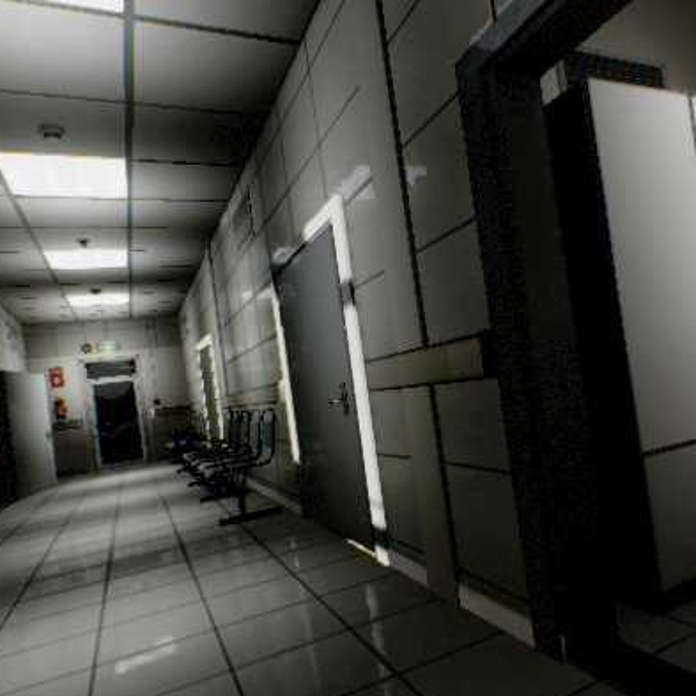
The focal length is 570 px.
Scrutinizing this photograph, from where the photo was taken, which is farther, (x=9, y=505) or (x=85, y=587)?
(x=9, y=505)

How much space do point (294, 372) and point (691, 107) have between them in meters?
3.30

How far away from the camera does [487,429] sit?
7.17ft

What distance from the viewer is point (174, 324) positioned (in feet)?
46.2

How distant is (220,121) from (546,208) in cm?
352

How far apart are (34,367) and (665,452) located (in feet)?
44.2

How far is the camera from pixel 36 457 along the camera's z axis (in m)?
10.3

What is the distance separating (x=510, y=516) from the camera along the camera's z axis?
6.85 ft

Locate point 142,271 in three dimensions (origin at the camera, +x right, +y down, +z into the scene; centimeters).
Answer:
(-311, -116, 943)

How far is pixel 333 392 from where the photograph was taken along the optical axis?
12.6ft

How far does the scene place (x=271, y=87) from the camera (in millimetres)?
4314

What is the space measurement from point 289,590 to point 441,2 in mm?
2890

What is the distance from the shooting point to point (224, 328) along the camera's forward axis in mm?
8009

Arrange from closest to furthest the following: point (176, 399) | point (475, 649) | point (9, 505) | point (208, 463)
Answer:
point (475, 649)
point (208, 463)
point (9, 505)
point (176, 399)

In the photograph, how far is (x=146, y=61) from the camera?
3.91 m

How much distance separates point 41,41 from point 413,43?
2411 millimetres

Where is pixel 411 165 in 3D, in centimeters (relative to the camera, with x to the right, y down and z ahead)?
(30, -82, 257)

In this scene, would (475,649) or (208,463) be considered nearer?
(475,649)

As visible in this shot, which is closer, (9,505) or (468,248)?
(468,248)

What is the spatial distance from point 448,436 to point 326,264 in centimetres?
164

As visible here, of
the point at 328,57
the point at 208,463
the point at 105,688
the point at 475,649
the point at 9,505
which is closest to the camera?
the point at 475,649

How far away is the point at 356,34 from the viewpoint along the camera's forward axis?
9.60 feet

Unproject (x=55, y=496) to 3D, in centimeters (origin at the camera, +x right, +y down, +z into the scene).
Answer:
(-447, 235, 951)
